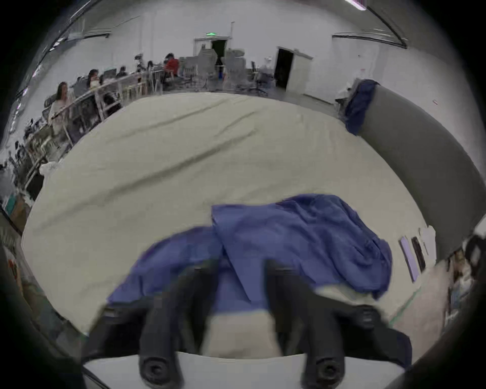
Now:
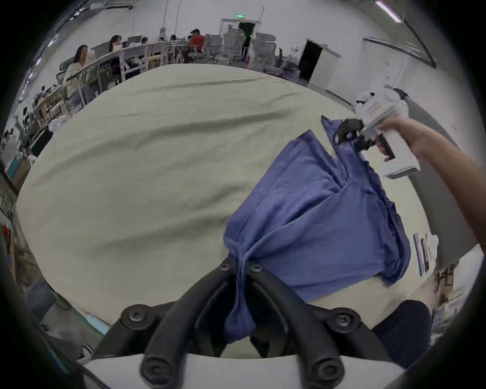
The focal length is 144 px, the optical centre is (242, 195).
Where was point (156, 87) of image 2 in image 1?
[122, 133]
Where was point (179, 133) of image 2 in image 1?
[130, 188]
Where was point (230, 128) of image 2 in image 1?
[171, 175]
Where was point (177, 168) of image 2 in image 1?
[127, 222]
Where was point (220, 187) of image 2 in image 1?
[155, 237]
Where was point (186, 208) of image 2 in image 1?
[131, 255]
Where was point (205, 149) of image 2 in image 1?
[148, 202]
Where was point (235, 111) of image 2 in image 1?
[180, 153]
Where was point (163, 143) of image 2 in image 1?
[119, 200]
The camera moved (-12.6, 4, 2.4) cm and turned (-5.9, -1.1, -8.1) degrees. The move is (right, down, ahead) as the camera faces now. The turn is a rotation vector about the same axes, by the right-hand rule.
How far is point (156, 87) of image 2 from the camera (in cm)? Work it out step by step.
In image 1: (122, 133)
Lens distortion: too large to triangulate
Depth by eye ≈ 39.2 cm
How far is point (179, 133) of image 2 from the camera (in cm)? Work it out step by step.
In image 1: (130, 188)
Lens distortion: too large to triangulate
Depth by eye ≈ 24.8 cm
